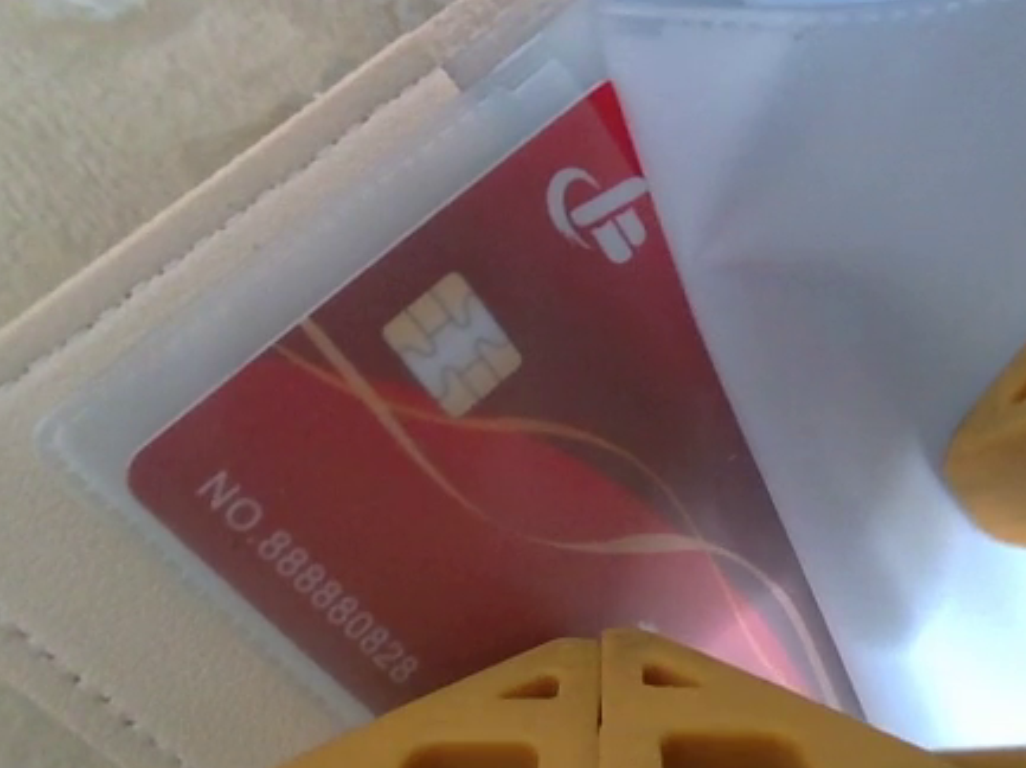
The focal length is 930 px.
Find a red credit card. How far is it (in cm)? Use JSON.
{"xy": [489, 461], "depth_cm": 9.0}
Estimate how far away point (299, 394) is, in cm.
8.4
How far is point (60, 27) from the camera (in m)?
0.074
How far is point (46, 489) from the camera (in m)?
0.079
